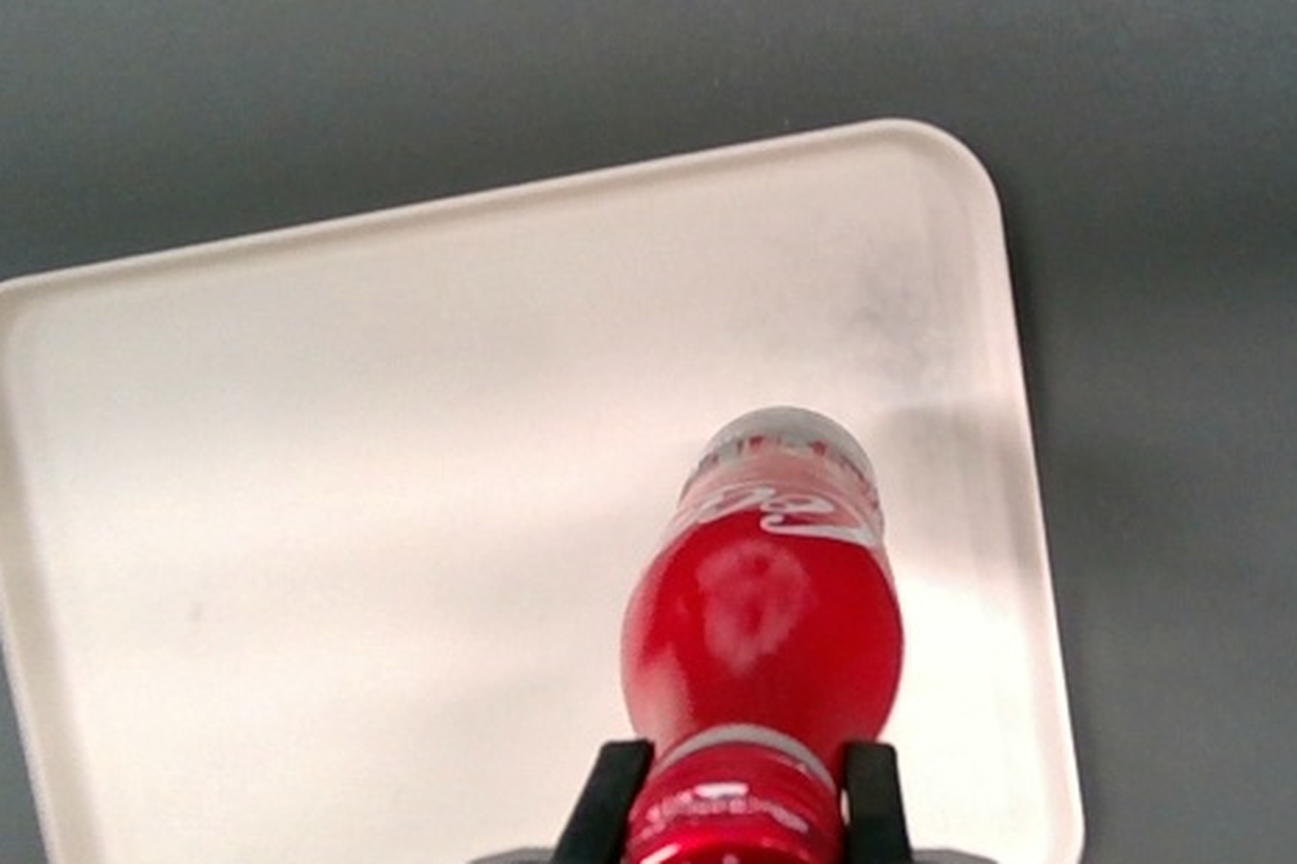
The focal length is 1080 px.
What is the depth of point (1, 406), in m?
0.387
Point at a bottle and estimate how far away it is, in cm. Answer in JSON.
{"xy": [761, 636], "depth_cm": 16.3}
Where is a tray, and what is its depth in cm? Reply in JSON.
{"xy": [325, 487], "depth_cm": 37.8}
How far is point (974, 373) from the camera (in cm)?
34.9
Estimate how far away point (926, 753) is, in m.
0.361
